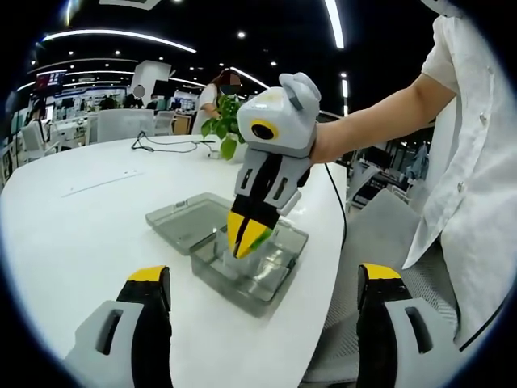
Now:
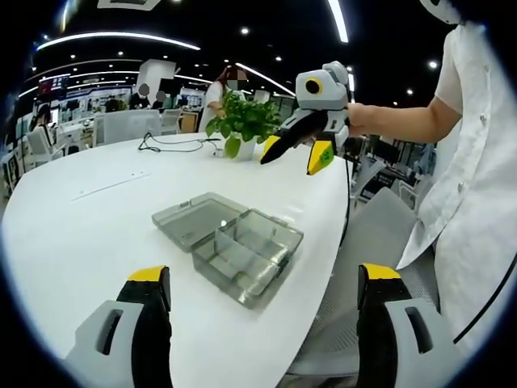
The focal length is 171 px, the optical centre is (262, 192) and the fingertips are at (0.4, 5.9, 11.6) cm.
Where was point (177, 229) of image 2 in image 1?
[173, 231]
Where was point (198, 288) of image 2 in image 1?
[197, 292]
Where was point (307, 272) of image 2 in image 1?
[313, 275]
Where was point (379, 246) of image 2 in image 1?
[382, 247]
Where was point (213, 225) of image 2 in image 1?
[212, 227]
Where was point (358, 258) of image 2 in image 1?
[360, 259]
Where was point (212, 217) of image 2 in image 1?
[209, 218]
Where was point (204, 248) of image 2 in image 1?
[204, 250]
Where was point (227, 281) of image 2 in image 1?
[230, 285]
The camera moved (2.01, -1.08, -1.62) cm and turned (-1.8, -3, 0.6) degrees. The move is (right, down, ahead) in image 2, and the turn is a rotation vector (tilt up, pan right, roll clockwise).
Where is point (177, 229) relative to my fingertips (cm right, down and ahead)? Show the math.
Same point in image 1: (173, 231)
Lens distortion: too large to triangulate
Estimated depth: about 25.8 cm
Right of the camera: about -14.4 cm
Down from the camera: about 6.3 cm
Offset = (right, down, depth) - fingertips = (-14.4, 6.3, 25.8) - (0.4, 5.9, 11.6) = (-14.8, 0.4, 14.2) cm
Is that point where the fingertips would close? no
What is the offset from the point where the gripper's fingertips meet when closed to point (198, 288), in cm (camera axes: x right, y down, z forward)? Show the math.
Same point in image 1: (197, 292)
Lens distortion: too large to triangulate
Estimated depth: about 20.1 cm
Right of the camera: about -9.1 cm
Down from the camera: about 13.4 cm
Offset = (right, down, depth) - fingertips = (-9.1, 13.4, 20.1) - (0.4, 5.9, 11.6) = (-9.5, 7.5, 8.5) cm
Is that point where the fingertips would close? no
